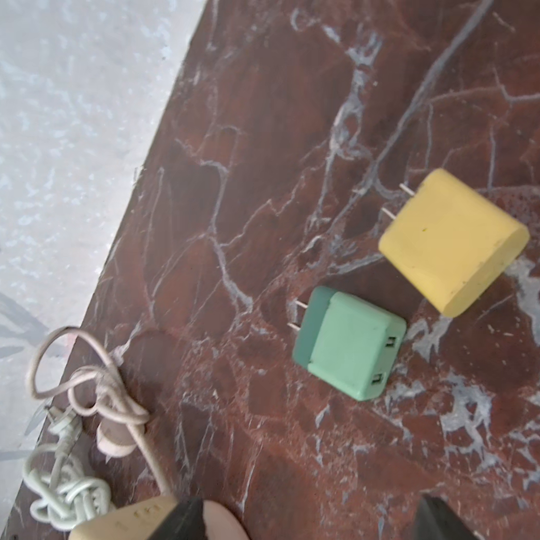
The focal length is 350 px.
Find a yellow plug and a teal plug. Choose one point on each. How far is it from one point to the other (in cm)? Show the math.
Yellow plug: pixel (452, 239), depth ≈ 13.8 cm
Teal plug: pixel (349, 339), depth ≈ 16.5 cm
Difference across the image ≈ 5.4 cm
Depth difference = 16.5 − 13.8 = 2.7 cm
Straight-line distance = √(difference across the image² + depth difference²) = √(5.4² + 2.7²) = 6.0 cm
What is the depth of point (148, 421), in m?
0.30
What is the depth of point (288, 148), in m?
0.23
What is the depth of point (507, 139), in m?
0.15
